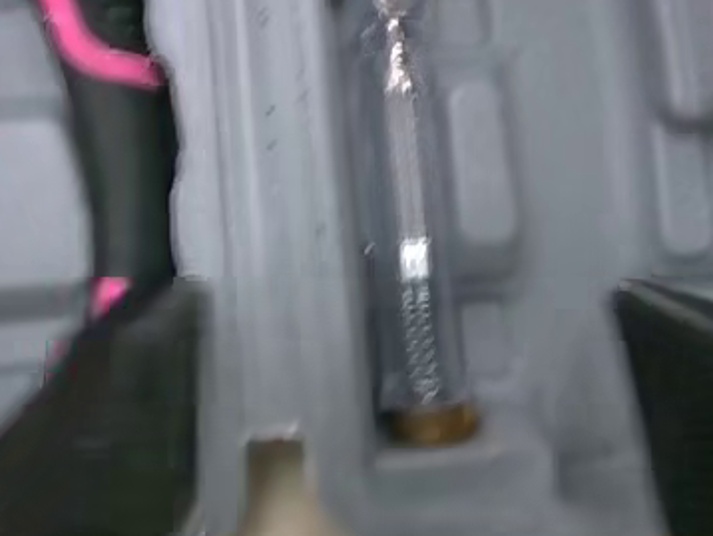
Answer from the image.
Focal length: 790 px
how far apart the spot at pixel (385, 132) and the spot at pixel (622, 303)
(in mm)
42
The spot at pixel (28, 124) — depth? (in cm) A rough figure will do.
12
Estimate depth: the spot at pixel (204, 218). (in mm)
104
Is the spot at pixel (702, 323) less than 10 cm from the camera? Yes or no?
yes
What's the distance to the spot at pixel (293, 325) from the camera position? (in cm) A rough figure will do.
10
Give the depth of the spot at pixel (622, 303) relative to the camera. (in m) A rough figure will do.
0.10
